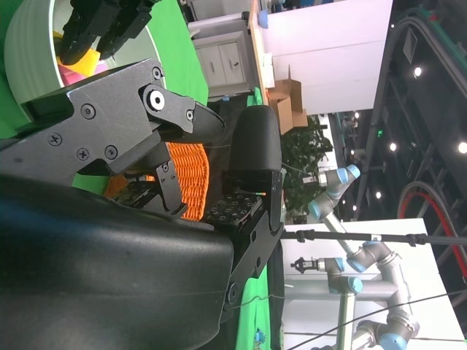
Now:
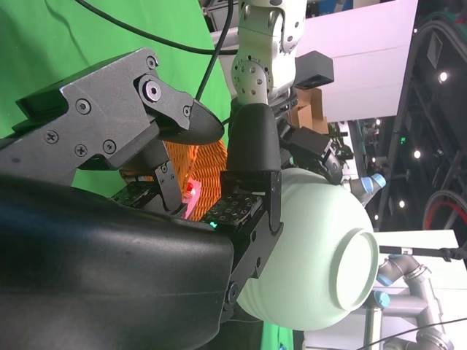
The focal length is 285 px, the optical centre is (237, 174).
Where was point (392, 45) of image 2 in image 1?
[370, 39]
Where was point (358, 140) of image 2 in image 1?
[338, 133]
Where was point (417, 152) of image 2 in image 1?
[392, 145]
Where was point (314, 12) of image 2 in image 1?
[295, 5]
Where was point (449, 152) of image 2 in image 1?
[422, 145]
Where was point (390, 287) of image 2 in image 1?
[363, 273]
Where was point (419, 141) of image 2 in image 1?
[395, 134]
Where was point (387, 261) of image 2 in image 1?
[361, 249]
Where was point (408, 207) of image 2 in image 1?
[384, 198]
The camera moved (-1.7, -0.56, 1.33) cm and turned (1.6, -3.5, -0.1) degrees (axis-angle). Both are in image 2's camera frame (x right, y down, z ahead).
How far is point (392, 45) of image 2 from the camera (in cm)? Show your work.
In image 1: (370, 39)
Lens distortion: small
With the camera's turn undone = (370, 39) rotated by (-1.6, 3.5, 0.1) degrees = (390, 45)
Parallax in x = 390 - 392 = -2 px, too small to triangulate
Estimated depth ≈ 232.1 cm
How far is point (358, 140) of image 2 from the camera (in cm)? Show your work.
In image 1: (338, 133)
Lens distortion: small
With the camera's turn undone = (338, 133) rotated by (-1.6, 3.5, 0.1) degrees = (358, 140)
Parallax in x = 358 - 358 = 0 px, too small to triangulate
Estimated depth ≈ 498.4 cm
